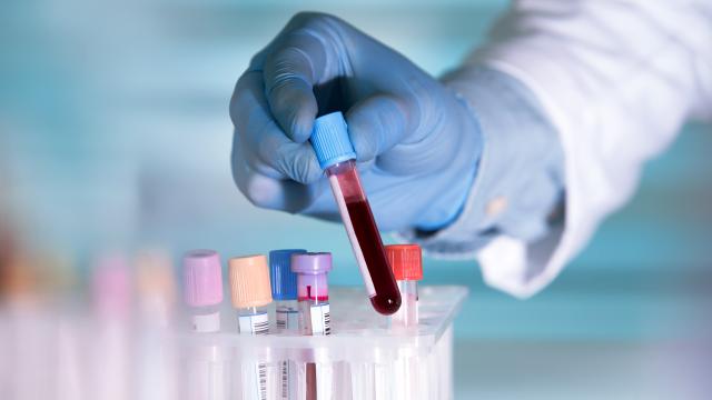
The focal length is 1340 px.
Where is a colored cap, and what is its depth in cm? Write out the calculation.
Pixel: (332, 140)
Opposite edges: (327, 115), (334, 163)
Apparent span = √((334 − 327)² + (163 − 115)²) = 49 px
Real span ≈ 2.0 cm
Depth = focal length × real span / apparent span = 1340 × 2.0 / 49 = 54.7 cm
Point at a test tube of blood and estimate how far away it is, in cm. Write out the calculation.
Pixel: (354, 210)
Opposite edges: (323, 117), (389, 312)
Apparent span = √((389 − 323)² + (312 − 117)²) = 206 px
Real span ≈ 8.4 cm
Depth = focal length × real span / apparent span = 1340 × 8.4 / 206 = 54.6 cm
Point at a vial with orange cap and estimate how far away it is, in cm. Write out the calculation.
Pixel: (406, 280)
Opposite edges: (404, 245), (408, 326)
Apparent span = √((408 − 404)² + (326 − 245)²) = 81 px
Real span ≈ 3.5 cm
Depth = focal length × real span / apparent span = 1340 × 3.5 / 81 = 57.9 cm
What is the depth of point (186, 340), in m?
0.55
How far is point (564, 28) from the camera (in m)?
0.81
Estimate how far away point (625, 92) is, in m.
0.81
